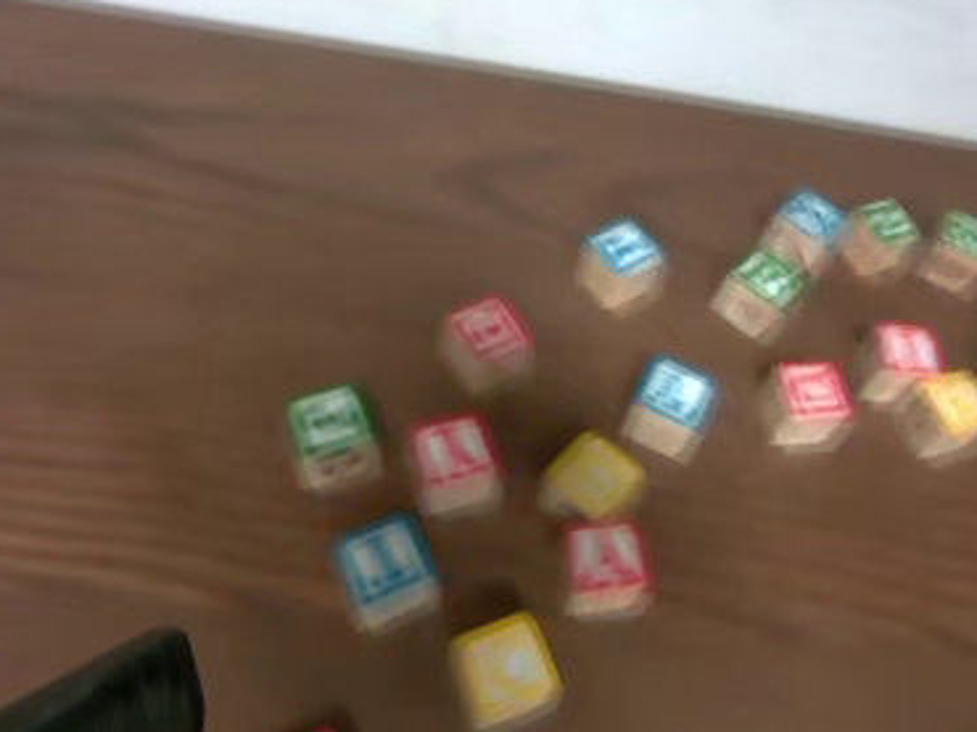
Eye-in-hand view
Straight-line range from the fingertips to the yellow block located at (595, 479): 27.0 cm.
